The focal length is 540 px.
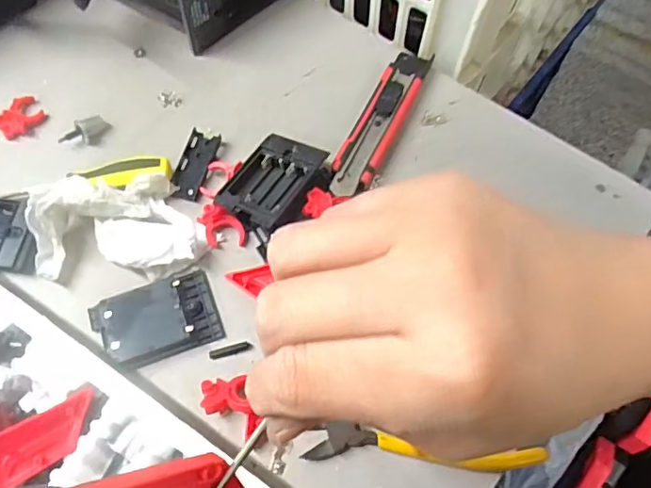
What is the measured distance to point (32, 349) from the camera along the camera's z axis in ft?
1.11

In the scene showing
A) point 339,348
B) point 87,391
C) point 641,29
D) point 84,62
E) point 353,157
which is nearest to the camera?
point 339,348

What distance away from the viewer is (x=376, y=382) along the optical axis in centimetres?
13.0

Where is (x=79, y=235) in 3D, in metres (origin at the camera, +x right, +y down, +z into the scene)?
(-0.185, -0.006, 0.403)

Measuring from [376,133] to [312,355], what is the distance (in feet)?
1.10

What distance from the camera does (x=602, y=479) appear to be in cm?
49.2

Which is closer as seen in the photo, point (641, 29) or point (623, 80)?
point (623, 80)

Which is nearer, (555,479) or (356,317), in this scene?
(356,317)

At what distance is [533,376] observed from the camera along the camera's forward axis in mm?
132

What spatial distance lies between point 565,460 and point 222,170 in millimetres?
370

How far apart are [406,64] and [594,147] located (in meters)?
1.04

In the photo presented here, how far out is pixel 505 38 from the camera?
0.55 meters

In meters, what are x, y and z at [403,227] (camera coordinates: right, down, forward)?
(0.020, -0.004, 0.143)

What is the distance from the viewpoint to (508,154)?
454mm

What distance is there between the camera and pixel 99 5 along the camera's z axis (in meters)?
0.51

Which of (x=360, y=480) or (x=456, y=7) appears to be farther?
(x=456, y=7)

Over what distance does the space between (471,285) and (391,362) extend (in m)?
0.03

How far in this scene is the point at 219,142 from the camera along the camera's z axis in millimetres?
440

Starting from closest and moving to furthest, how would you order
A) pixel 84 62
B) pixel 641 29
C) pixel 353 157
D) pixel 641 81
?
pixel 353 157, pixel 84 62, pixel 641 81, pixel 641 29

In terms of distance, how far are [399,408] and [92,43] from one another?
0.48 meters

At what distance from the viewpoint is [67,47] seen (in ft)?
1.60

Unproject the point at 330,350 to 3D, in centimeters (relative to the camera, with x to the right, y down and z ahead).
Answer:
(0.1, 2.7, 13.6)

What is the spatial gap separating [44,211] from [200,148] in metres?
0.13
